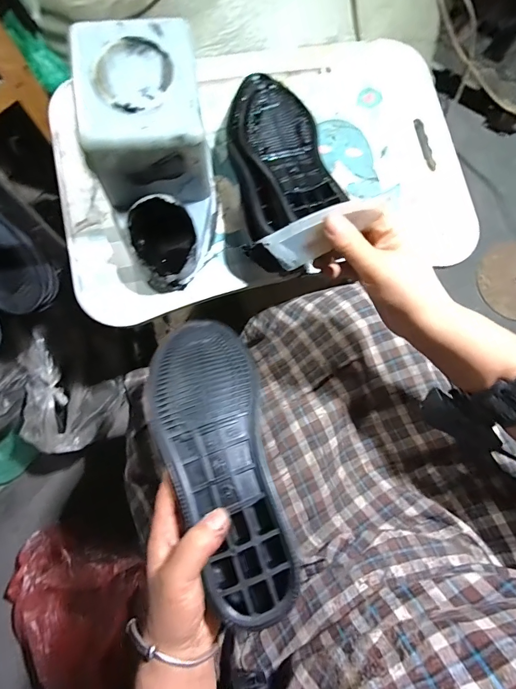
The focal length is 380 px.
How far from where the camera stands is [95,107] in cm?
38.4

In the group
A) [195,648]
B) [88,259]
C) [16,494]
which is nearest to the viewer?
[195,648]

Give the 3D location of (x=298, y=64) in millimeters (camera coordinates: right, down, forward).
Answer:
(64, -443, 602)

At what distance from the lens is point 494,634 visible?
225 millimetres

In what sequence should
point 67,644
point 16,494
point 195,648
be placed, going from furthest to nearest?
1. point 16,494
2. point 67,644
3. point 195,648

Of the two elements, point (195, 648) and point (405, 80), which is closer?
point (195, 648)

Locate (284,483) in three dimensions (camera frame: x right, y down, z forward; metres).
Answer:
(0.026, 0.140, 0.384)

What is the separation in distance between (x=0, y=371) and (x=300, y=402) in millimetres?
542

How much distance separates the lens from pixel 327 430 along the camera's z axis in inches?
15.64

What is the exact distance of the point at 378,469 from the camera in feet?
1.365

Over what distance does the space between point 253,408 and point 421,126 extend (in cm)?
53.6

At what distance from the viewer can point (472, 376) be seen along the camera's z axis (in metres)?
0.311

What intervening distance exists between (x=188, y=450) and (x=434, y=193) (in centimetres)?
52.5

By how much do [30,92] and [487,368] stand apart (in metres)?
0.825

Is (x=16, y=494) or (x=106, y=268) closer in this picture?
(x=106, y=268)

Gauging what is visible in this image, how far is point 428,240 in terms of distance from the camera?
0.558 metres

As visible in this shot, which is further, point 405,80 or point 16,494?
point 16,494

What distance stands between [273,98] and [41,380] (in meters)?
0.599

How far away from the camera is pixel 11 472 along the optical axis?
0.810 metres

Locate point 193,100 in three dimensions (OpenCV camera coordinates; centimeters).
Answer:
(-6.7, -25.5, 39.7)

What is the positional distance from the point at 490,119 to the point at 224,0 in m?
0.728

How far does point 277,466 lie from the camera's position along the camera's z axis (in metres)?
0.388

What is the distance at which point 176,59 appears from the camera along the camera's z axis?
15.75 inches
